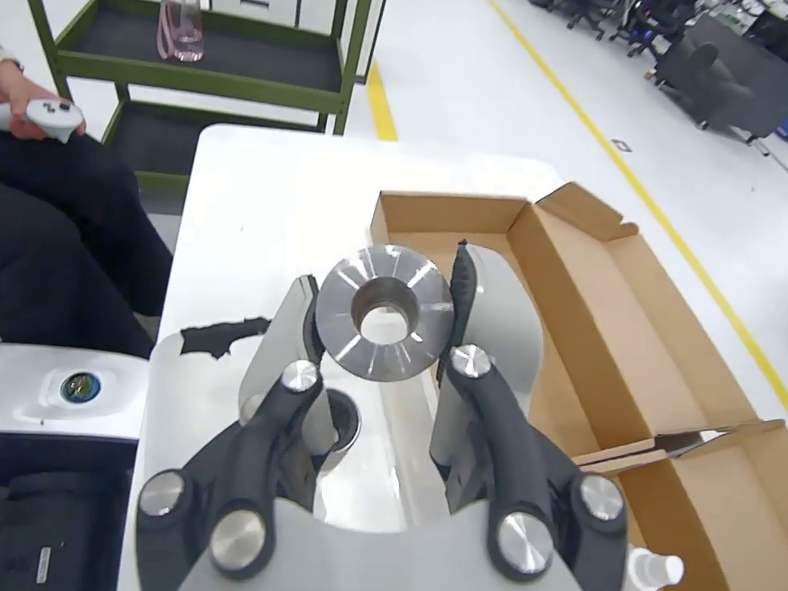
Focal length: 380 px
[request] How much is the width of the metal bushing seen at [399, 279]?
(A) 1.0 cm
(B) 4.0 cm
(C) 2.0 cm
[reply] (B)
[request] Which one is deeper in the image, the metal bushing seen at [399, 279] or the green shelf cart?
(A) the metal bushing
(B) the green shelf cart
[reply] (B)
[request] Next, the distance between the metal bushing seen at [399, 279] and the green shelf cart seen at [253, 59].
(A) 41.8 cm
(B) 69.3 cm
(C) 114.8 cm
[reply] (C)
